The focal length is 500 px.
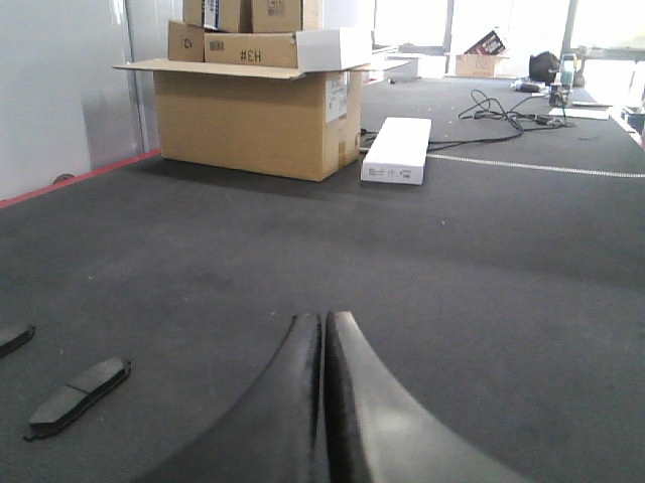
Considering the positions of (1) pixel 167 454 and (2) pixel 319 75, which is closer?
(1) pixel 167 454

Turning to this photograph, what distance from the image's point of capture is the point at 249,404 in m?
0.08

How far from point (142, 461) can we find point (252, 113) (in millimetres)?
836

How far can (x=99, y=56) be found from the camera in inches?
46.91

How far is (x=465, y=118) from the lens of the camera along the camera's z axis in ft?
6.13

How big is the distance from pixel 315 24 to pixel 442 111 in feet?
3.33

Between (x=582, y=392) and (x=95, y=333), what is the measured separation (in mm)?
524

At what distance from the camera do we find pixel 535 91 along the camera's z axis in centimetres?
264.6

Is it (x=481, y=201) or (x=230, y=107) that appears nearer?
(x=481, y=201)

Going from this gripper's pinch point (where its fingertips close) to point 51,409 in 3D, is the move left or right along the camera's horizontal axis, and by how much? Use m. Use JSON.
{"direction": "left", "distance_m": 0.243}

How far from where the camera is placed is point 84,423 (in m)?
0.45

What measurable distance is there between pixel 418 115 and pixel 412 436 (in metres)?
1.97

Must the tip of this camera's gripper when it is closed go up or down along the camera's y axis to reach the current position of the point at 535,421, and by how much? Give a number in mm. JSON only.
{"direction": "down", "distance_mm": 148}

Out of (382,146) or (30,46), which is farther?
(382,146)

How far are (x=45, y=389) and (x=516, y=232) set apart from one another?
2.379 feet

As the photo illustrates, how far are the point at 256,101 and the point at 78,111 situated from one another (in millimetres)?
416

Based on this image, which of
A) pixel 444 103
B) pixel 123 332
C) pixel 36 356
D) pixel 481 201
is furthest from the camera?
pixel 444 103

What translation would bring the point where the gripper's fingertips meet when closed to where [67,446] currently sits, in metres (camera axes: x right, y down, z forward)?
(-0.217, 0.158, 0.308)

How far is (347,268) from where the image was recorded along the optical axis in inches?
28.86

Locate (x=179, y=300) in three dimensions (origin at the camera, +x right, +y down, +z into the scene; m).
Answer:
(-0.183, 0.097, 0.647)

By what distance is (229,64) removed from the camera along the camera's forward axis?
1.13 metres

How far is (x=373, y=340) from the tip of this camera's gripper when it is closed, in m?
0.46

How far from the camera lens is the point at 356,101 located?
4.006ft

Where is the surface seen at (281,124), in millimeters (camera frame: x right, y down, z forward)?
(-89, -224, 1102)

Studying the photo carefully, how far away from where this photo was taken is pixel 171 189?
1066mm

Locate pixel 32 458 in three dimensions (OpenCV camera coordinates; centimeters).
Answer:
(-23.9, 19.3, 41.6)

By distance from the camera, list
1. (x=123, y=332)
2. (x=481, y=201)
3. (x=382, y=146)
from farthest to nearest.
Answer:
(x=382, y=146) > (x=481, y=201) > (x=123, y=332)
